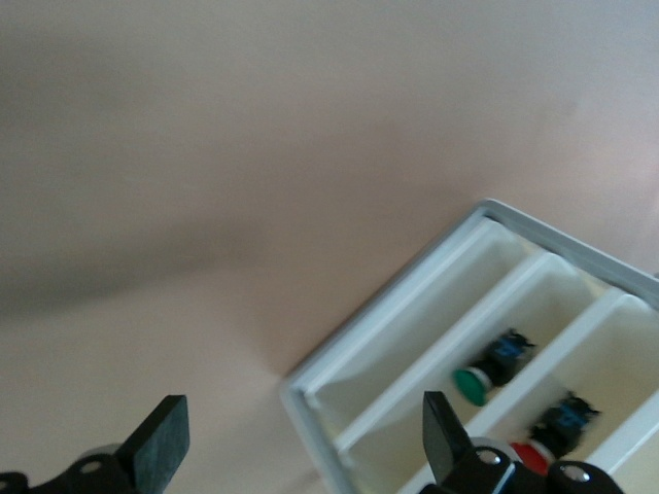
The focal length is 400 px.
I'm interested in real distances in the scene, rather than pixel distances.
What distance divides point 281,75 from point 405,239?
0.194 m

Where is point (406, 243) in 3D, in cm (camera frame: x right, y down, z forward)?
(7.1, -0.8, 38.7)

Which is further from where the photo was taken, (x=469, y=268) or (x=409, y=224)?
(x=469, y=268)

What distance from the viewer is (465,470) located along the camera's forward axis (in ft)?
0.325

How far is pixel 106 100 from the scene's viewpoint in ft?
0.702

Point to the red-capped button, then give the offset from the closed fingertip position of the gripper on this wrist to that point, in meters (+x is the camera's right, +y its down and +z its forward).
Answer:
[531,455], offset (0.180, 0.112, 0.174)

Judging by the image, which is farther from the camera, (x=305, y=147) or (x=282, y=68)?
(x=305, y=147)

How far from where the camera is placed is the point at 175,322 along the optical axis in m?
0.309

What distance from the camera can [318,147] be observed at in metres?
0.290

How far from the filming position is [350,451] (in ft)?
1.111

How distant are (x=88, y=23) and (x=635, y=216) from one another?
0.705 m

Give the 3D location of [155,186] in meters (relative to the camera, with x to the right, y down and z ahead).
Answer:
(-0.111, -0.041, 0.250)

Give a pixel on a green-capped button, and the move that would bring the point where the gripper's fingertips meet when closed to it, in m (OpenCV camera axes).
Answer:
[474, 383], offset (0.137, 0.056, 0.192)

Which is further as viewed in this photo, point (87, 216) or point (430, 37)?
point (430, 37)

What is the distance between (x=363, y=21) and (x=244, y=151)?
115mm

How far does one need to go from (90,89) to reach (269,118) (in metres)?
0.101

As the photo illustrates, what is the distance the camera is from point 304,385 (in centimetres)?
38.8

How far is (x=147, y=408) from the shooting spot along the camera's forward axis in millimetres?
339

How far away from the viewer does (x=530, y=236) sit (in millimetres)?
358
